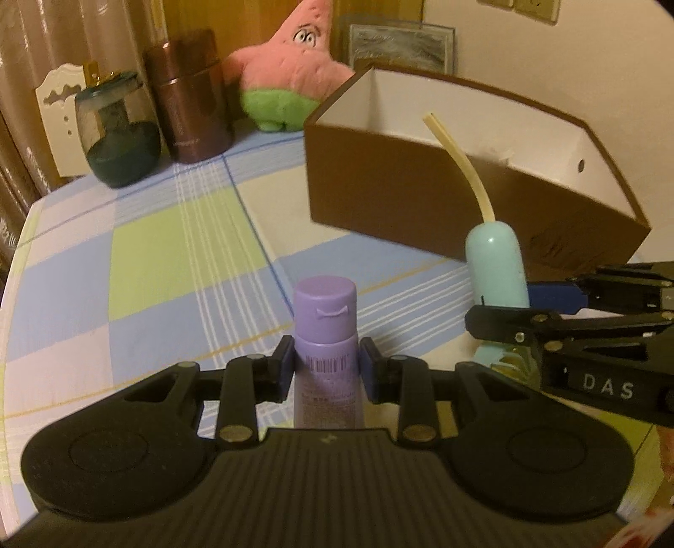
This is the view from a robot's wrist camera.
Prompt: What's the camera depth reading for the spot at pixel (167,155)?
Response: Close to 44.3 centimeters.

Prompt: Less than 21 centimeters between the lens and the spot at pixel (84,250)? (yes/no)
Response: no

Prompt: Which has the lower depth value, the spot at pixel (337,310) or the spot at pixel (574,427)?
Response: Looks like the spot at pixel (574,427).

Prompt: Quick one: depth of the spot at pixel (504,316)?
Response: 13.5 centimeters.

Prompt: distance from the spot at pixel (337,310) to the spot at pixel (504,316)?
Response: Roughly 8.2 centimeters.

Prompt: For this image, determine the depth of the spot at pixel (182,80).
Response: Roughly 33.2 centimeters from the viewpoint.

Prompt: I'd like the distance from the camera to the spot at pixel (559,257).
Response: It's roughly 24.0 centimeters from the lens.

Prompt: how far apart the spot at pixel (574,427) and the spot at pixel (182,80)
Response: I get 47.4 centimeters.

